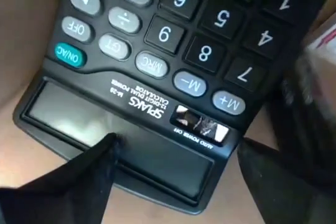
> What offset, measured in the gripper's frame, separates the fingertips from the black calculator at pixel (150, 68), in m? Answer in JSON. Positive means left and down and forward.
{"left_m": 0.017, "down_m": -0.041, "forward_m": 0.004}
